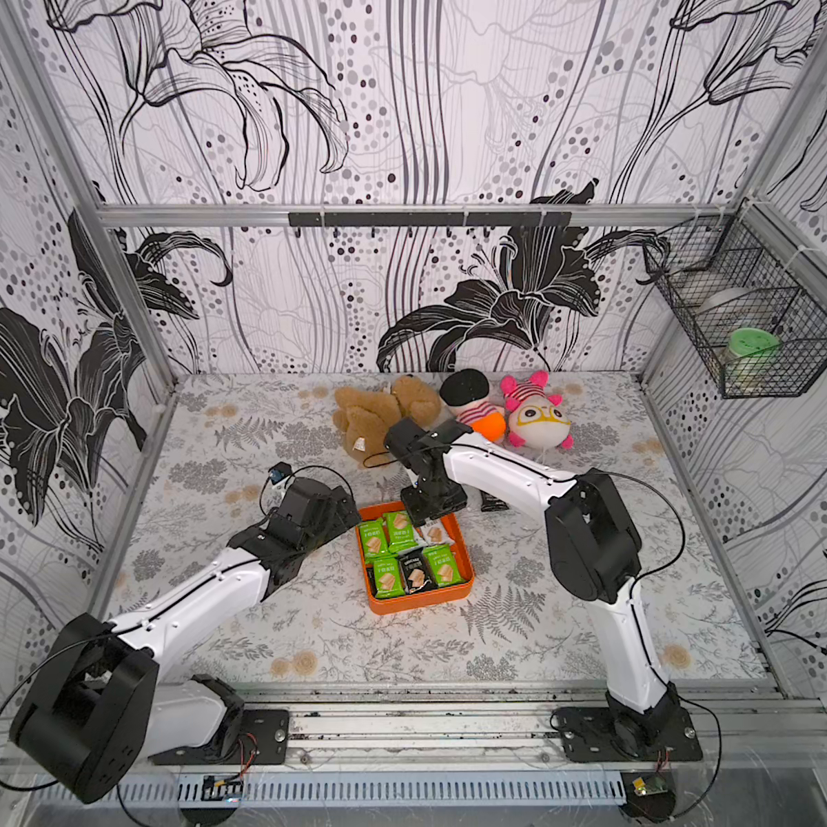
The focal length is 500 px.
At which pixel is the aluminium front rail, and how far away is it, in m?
(411, 723), 0.768 m
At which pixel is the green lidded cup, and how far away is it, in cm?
(748, 370), 83.3 cm
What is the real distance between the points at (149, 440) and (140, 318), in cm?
28.3
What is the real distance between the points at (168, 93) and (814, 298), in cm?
104.0
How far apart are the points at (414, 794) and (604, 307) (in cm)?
100.1
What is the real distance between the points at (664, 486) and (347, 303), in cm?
77.4
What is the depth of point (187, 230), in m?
0.98
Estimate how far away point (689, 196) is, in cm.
93.3
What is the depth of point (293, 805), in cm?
70.5
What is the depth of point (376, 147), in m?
0.86
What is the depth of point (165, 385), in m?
1.26
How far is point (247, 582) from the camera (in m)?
0.57
